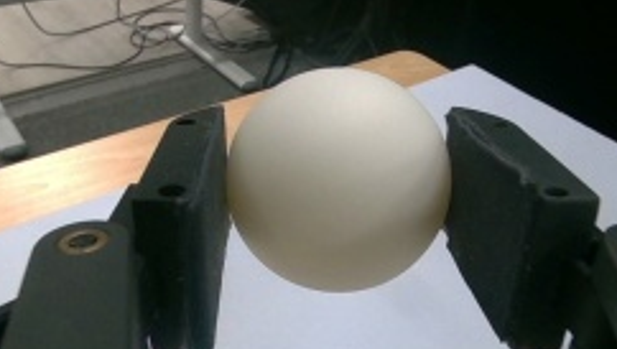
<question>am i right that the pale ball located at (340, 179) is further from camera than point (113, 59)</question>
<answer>no</answer>
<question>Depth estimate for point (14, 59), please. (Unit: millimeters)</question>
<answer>1976 mm</answer>
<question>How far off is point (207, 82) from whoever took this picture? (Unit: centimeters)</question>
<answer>202.4 cm</answer>
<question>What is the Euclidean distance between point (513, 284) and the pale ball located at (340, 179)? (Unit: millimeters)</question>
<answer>34 mm</answer>
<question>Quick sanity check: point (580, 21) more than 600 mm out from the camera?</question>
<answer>yes</answer>
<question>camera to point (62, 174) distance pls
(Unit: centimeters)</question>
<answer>47.7 cm</answer>
